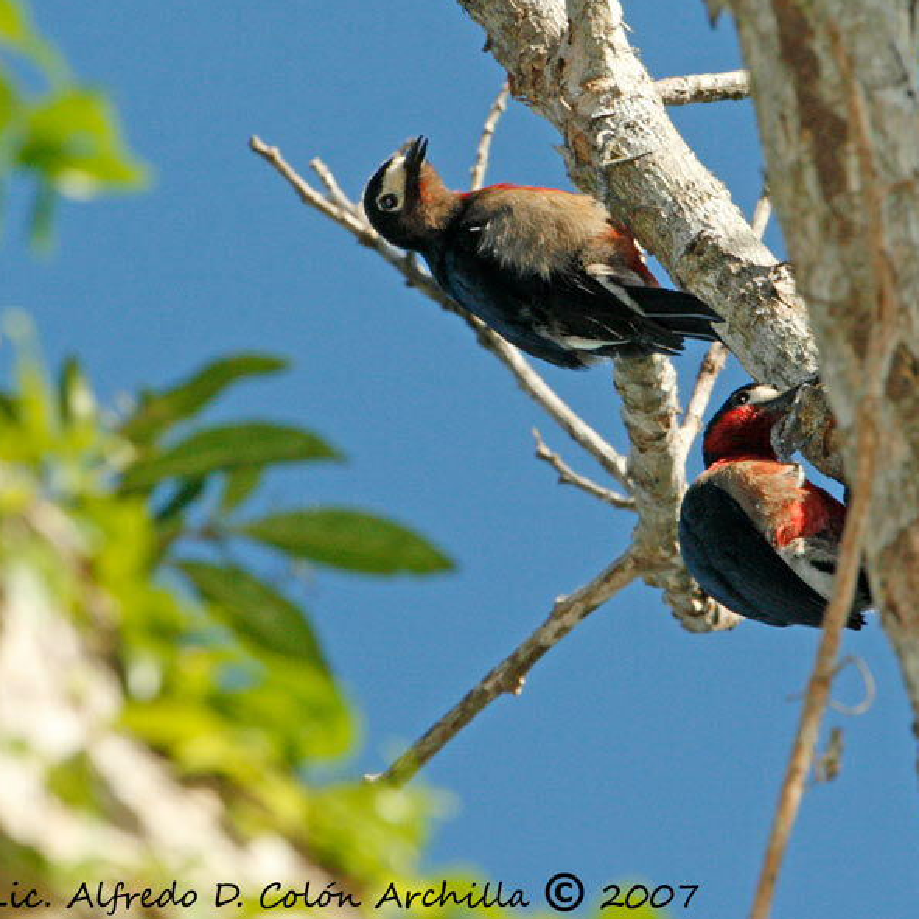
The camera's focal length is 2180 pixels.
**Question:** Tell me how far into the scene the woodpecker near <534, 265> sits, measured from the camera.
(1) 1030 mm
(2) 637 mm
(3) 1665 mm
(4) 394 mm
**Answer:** (1) 1030 mm

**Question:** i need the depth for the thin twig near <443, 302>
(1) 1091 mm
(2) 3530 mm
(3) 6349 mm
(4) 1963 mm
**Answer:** (1) 1091 mm

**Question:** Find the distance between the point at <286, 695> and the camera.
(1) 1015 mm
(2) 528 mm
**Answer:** (2) 528 mm

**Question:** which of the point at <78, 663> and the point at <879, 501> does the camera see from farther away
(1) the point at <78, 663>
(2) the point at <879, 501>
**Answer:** (2) the point at <879, 501>

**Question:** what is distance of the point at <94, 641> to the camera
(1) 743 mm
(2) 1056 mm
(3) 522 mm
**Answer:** (3) 522 mm

